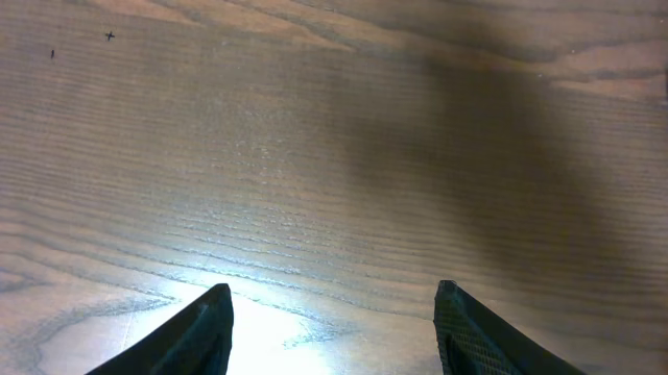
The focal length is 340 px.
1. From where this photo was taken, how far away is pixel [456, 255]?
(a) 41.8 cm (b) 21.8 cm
b
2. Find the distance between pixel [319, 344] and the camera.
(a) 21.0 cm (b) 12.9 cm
a
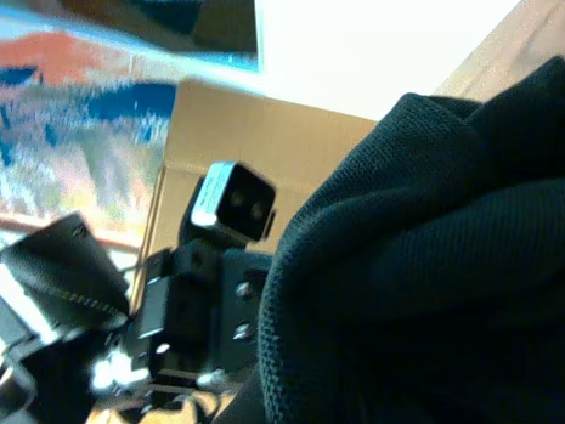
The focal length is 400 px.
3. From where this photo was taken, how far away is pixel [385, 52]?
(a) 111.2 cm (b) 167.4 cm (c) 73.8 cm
c
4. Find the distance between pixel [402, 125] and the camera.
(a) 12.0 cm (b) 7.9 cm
b
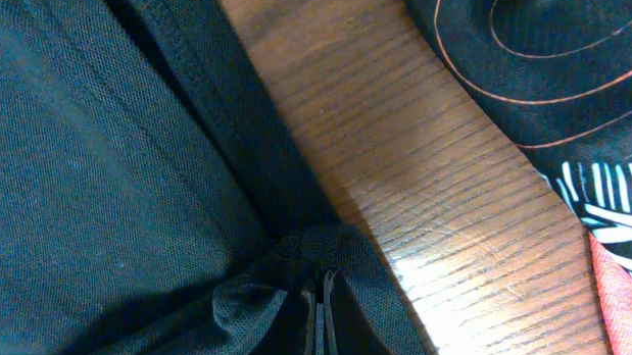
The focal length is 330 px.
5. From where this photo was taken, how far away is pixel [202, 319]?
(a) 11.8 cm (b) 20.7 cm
a
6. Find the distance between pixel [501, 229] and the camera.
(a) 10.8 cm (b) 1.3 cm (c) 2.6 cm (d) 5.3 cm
a
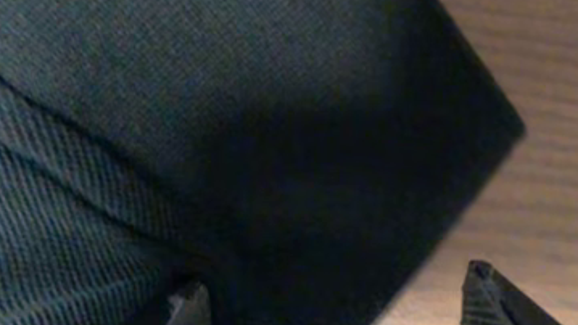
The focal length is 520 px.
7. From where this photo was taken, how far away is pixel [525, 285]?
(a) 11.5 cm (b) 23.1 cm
a
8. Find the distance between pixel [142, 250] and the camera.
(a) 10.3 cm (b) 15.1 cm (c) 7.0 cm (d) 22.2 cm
a
